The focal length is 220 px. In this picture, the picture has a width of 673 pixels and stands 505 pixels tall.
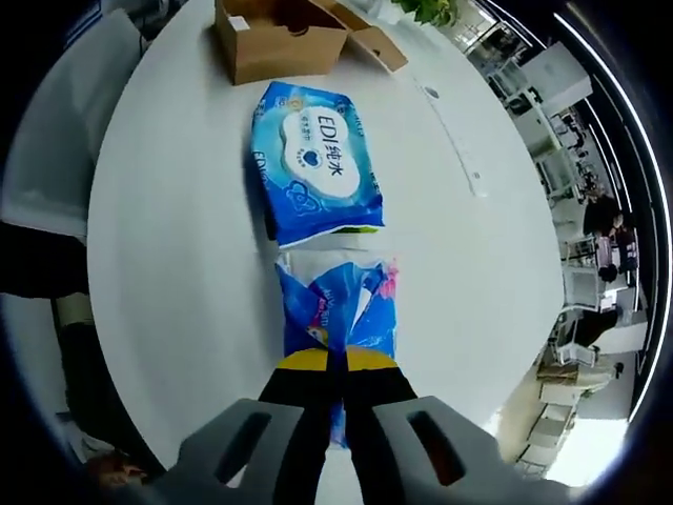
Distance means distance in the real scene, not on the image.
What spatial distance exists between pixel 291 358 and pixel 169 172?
0.723ft

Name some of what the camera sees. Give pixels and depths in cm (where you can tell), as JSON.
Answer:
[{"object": "wet-wipe pack", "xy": [313, 158], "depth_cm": 18.5}, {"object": "box", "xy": [284, 37]}, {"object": "small blue soft pack", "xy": [337, 305], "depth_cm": 11.3}]

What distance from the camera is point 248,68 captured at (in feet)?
0.646

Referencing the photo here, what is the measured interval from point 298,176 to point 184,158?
13.7 cm

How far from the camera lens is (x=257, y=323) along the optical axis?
7.22 inches

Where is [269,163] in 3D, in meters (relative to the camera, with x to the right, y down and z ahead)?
(-0.057, -0.071, 0.171)

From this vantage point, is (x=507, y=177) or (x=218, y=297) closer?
(x=218, y=297)

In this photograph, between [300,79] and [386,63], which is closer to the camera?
[300,79]

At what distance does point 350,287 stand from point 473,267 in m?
0.263

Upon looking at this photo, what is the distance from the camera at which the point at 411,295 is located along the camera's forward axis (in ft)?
0.794

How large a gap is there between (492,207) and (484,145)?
0.172 meters

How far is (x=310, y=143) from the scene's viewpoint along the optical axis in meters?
0.188

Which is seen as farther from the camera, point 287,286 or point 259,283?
point 259,283

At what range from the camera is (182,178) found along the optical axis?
7.08 inches

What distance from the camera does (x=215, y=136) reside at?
199 millimetres

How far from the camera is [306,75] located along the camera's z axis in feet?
0.843

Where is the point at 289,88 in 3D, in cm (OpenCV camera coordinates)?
(-5.1, -17.0, 18.8)

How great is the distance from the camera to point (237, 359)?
0.558 ft
